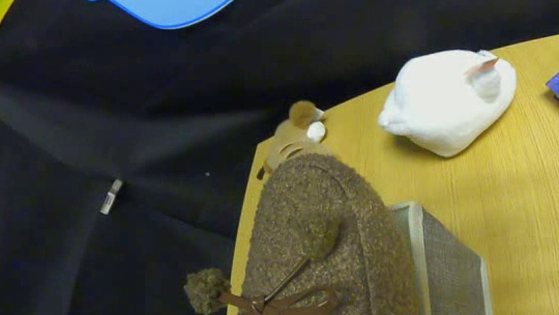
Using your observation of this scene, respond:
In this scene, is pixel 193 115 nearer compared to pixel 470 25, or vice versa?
pixel 470 25

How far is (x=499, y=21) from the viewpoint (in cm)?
49.2

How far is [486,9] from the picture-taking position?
19.03 inches

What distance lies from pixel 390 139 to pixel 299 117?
19.2 centimetres

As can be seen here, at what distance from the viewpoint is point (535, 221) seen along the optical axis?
0.937 ft

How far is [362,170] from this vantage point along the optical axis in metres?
0.537

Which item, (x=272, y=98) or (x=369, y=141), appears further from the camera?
(x=272, y=98)

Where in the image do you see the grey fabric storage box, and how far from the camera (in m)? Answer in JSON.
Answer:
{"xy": [455, 304], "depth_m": 0.204}

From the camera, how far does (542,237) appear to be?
0.270 meters

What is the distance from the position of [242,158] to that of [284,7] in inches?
19.92

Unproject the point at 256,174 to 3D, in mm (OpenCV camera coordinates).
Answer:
(-53, 42, 777)

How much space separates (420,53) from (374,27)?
0.111 meters

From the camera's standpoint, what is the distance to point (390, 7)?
1.766 feet

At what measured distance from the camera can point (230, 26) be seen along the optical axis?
62.4 cm

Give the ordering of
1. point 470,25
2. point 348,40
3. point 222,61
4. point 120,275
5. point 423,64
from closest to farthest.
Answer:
point 423,64 → point 470,25 → point 348,40 → point 222,61 → point 120,275

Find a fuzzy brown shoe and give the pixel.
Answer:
[321, 262]

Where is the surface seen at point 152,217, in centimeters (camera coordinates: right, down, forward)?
(-37.6, 16.7, 93.0)

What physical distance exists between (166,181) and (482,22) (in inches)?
35.22

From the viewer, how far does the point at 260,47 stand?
65.9 centimetres
